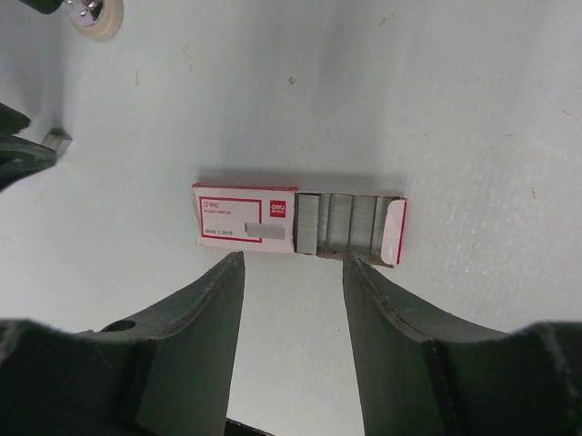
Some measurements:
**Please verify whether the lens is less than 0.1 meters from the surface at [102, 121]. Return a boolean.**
False

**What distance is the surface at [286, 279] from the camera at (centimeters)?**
22.7 centimeters.

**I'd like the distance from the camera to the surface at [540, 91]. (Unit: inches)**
6.7 inches.

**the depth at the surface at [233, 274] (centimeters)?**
12.3 centimeters.

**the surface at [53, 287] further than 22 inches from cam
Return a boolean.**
False

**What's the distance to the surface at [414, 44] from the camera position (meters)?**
0.180 meters.

